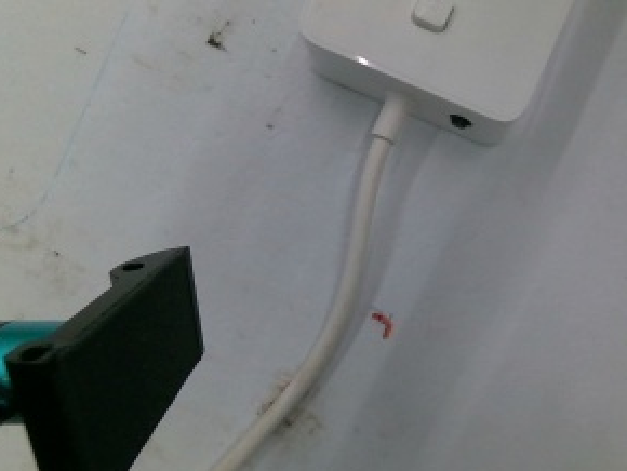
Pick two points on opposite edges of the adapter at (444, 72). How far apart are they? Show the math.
Physical size ≈ 8.3 cm
Edge pixels: (318, 72), (541, 72)
Size in the image = 541 - 318 = 223 px
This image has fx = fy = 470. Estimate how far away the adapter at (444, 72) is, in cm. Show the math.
Depth = focal length · physical size / size in the image = 470 · 8.3 / 223 = 17.5 cm
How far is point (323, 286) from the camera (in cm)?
19.2
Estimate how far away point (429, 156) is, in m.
0.191
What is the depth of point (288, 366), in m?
0.192
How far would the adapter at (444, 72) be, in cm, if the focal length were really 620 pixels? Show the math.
Depth = focal length · physical size / size in the image = 620 · 8.3 / 223 = 23.1 cm
